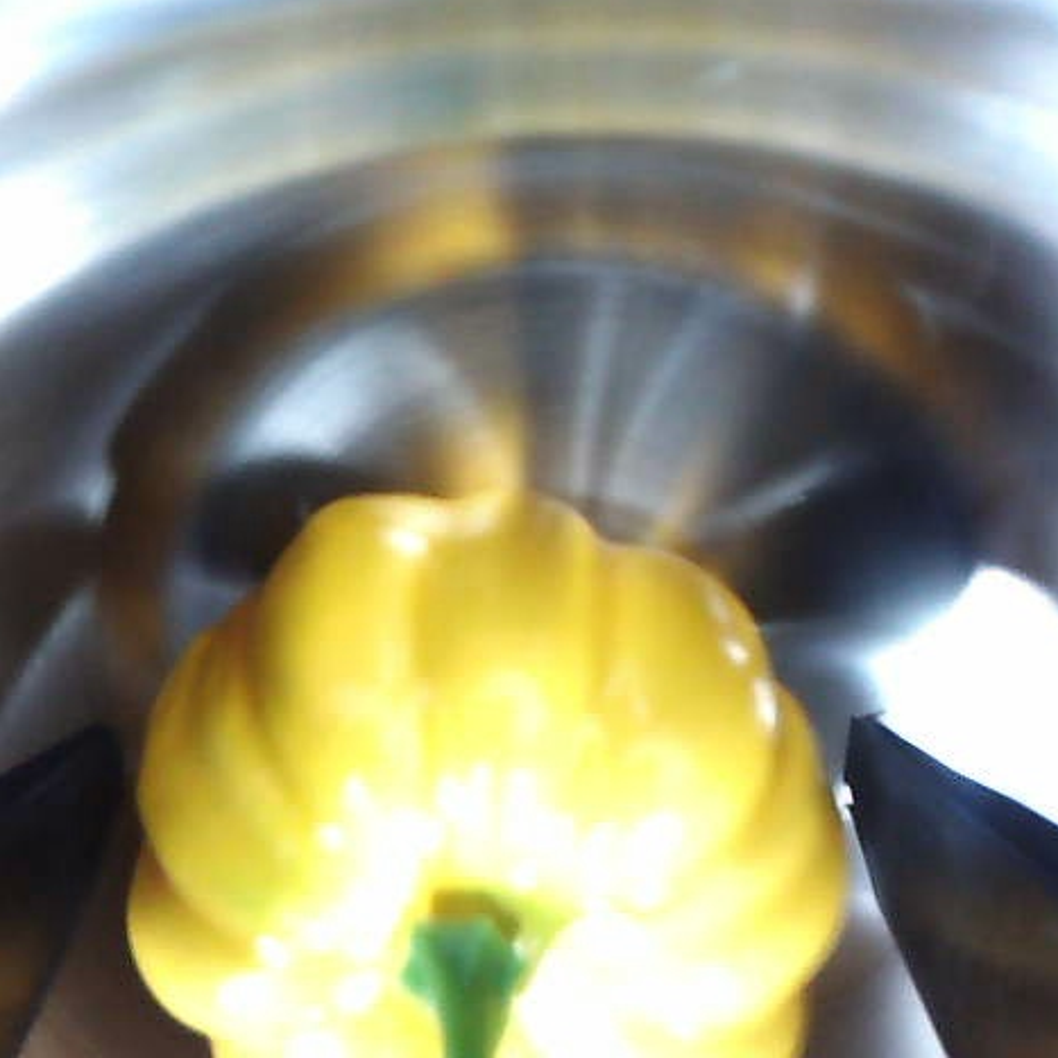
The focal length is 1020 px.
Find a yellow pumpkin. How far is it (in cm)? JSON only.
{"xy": [488, 721], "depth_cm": 8.6}
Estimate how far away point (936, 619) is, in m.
0.130
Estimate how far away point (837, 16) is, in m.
0.109
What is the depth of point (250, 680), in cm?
9.1
